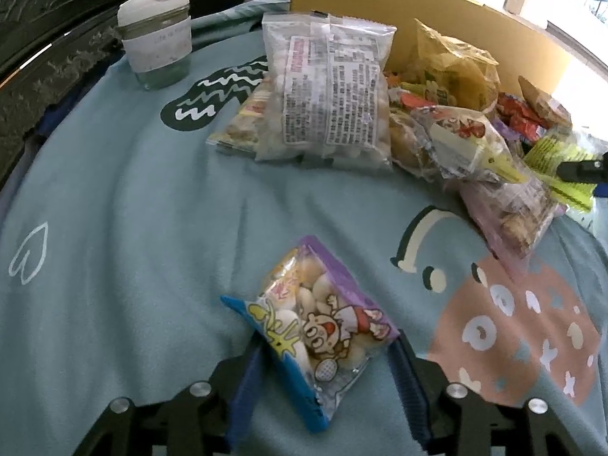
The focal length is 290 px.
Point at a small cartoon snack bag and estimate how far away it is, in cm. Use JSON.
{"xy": [323, 329], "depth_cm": 10.6}
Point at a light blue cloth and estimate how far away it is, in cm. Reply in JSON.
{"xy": [145, 224], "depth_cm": 14.9}
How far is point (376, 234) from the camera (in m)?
0.16
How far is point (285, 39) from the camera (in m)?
0.14
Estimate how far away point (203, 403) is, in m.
0.07
